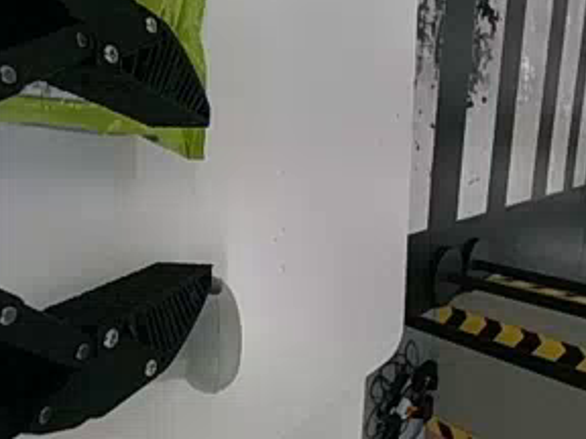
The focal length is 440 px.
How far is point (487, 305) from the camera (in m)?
2.353
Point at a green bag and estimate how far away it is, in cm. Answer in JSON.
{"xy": [198, 17], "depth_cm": 25.5}
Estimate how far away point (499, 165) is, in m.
2.813
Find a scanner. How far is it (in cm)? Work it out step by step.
Position in the image: (214, 342)
Edges: (194, 386), (236, 303)
Size in pixels = sqrt((236 - 194)^2 + (386 - 303)^2) = 93 px
Physical size ≈ 5.6 cm
Depth = focal length * physical size / size in pixels = 440 * 5.6 / 93 = 26.5 cm
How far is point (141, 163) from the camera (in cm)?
29.6
